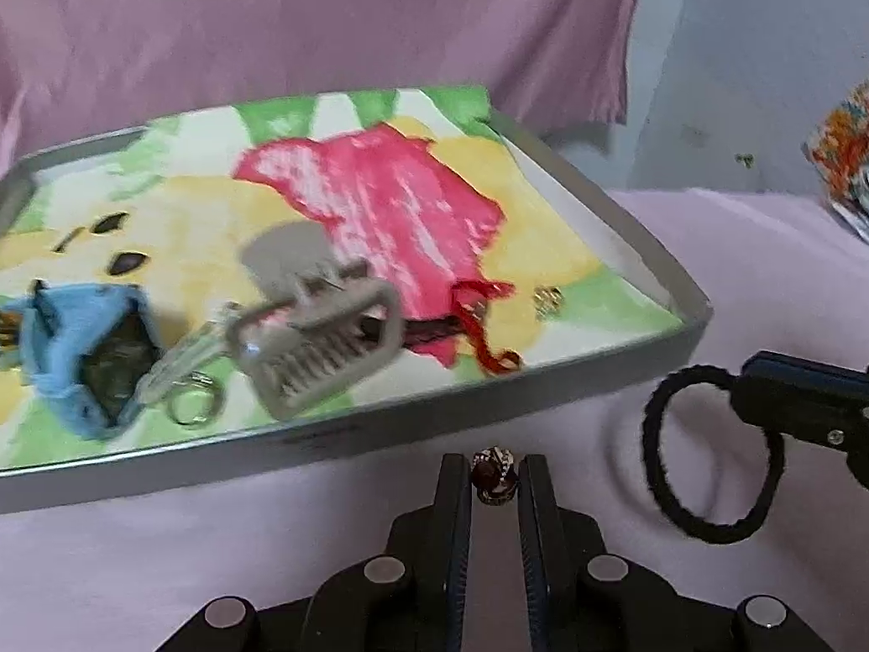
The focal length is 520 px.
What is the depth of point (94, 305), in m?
0.138
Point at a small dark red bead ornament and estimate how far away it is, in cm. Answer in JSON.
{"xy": [494, 476], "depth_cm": 12.1}
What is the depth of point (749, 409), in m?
0.148
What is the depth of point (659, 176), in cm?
140.0
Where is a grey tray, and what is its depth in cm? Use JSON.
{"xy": [501, 409], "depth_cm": 18.1}
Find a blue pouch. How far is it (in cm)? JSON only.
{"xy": [81, 359], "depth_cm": 12.5}
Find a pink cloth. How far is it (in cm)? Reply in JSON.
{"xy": [81, 594], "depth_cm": 10.6}
